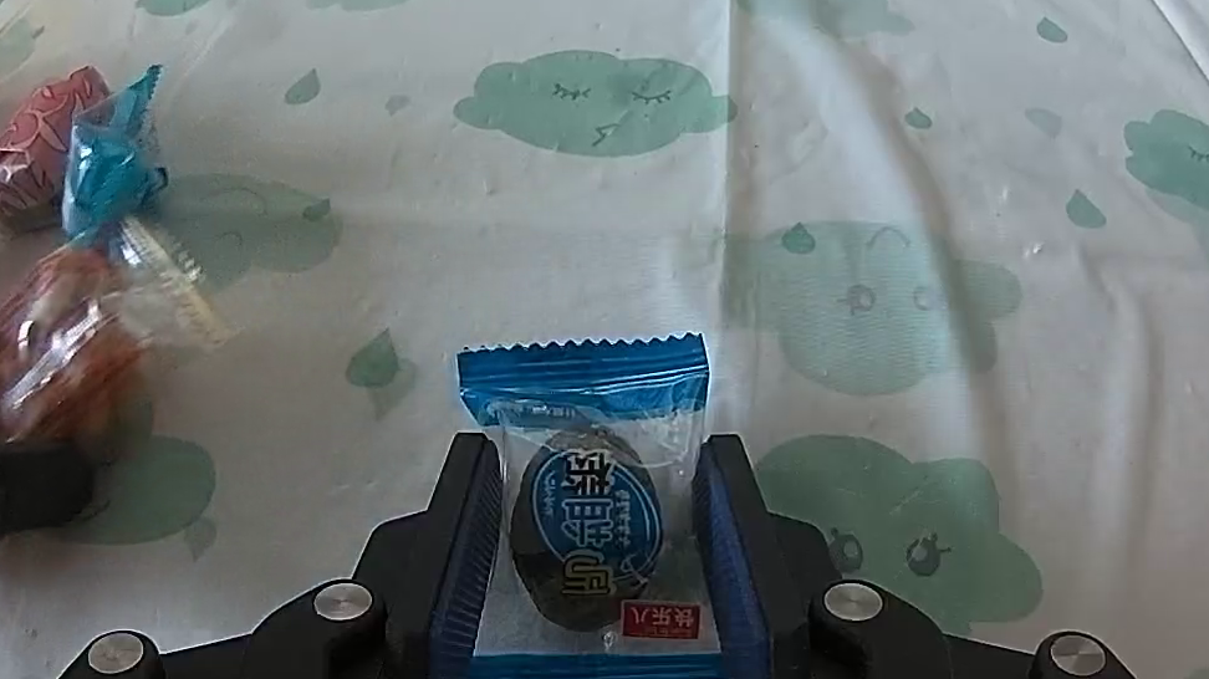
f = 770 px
**Question:** Out of the dark round snack seen at (586, 530) and the pink snack seen at (26, 159), which is closer in?
**Answer:** The dark round snack is closest.

**Question:** How wide is the dark round snack seen at (586, 530) from the gripper's point of view?
**Answer:** I'd put it at 0.9 inches.

**Question:** Please compute the straight-line distance between the pink snack seen at (26, 159) and the dark round snack seen at (586, 530).
**Answer:** Estimated: 7.5 inches.

